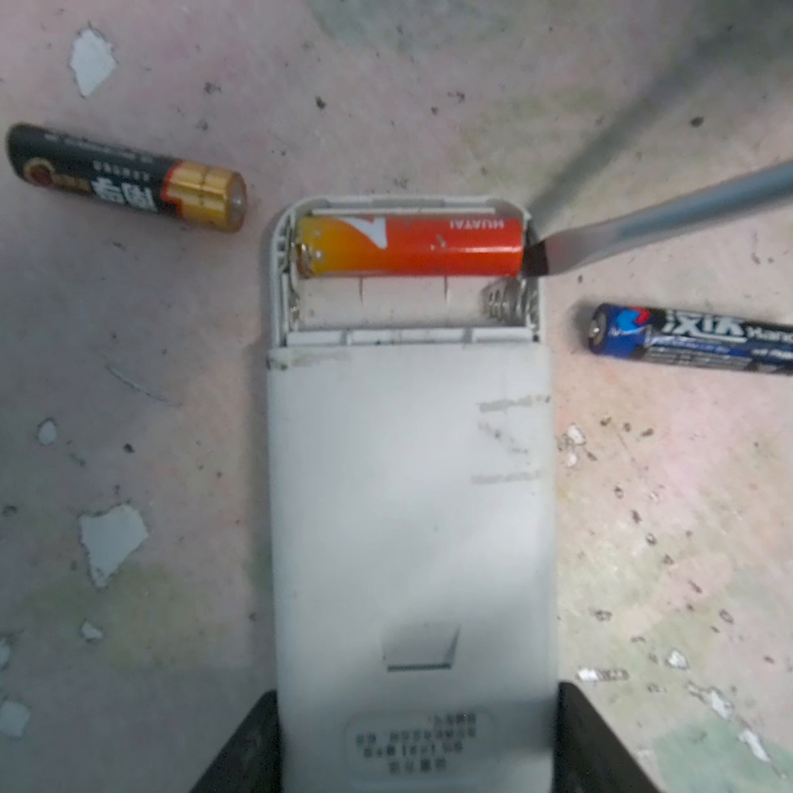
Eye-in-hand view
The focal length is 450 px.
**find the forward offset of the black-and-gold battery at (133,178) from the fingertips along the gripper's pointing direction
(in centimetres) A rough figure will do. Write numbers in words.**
four centimetres

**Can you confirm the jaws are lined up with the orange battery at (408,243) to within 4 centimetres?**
no

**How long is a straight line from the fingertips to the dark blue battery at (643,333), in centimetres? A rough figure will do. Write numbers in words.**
eight centimetres

